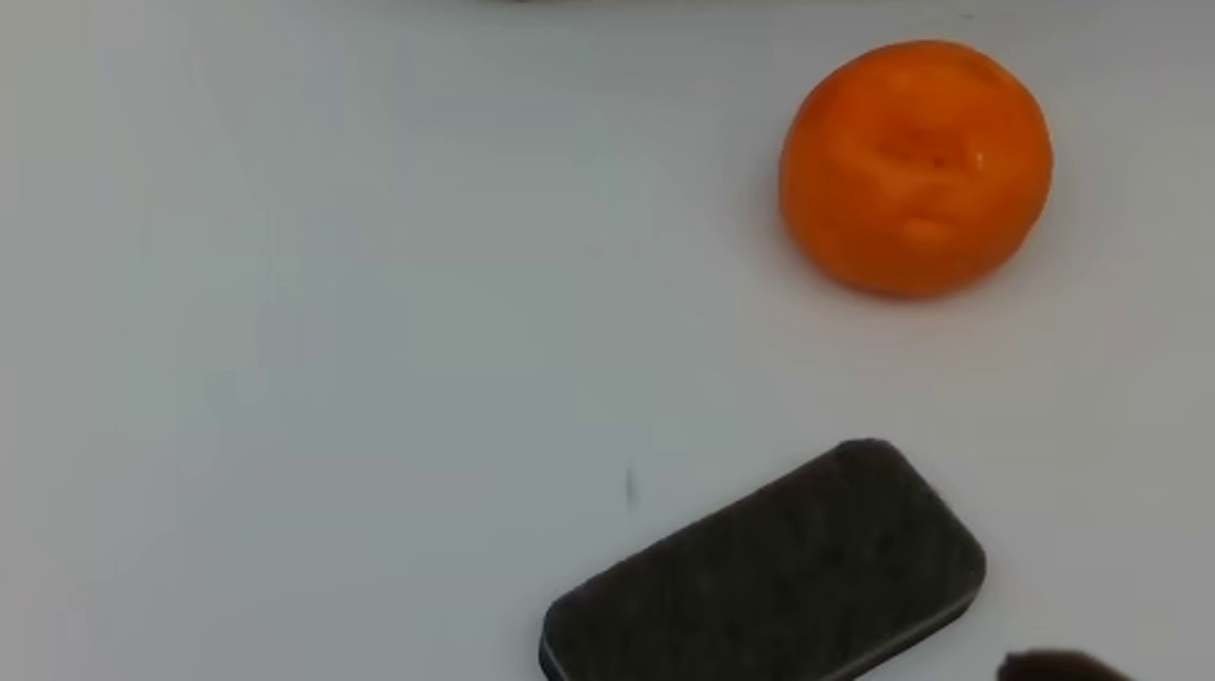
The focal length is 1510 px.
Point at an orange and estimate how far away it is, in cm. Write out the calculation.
Position in the image: (918, 161)
Edges: (782, 170), (1050, 170)
Size in pixels = 1050 - 782 = 268 px
Physical size ≈ 7.2 cm
Depth = focal length * physical size / size in pixels = 1510 * 7.2 / 268 = 40.6 cm
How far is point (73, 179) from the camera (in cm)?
47.8
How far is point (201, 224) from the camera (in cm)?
46.8
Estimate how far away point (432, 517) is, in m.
0.41
